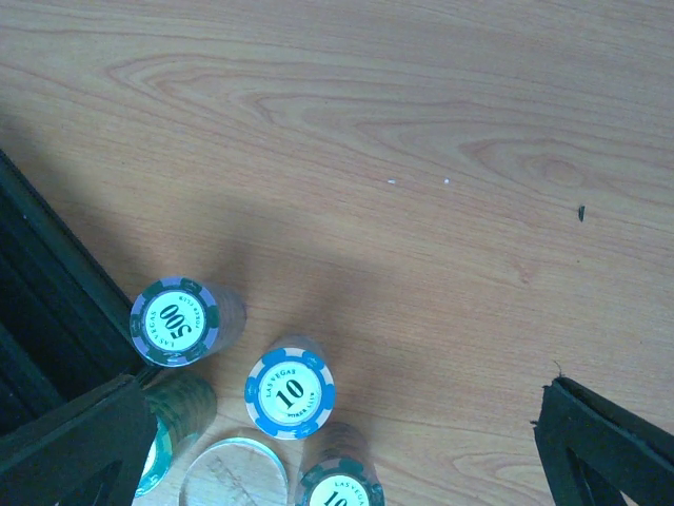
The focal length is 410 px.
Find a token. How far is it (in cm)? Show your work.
Location: (289, 395)
Edge pixels: (257, 425), (323, 358)
Apparent span = sqrt((323 - 257)^2 + (425 - 358)^2) = 94 px
Physical span: about 4.1 cm
Distance = focal length * physical span / apparent span = 410 * 4.1 / 94 = 17.9 cm
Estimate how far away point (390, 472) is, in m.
0.244
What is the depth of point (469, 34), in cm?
28.2
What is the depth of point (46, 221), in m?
0.235
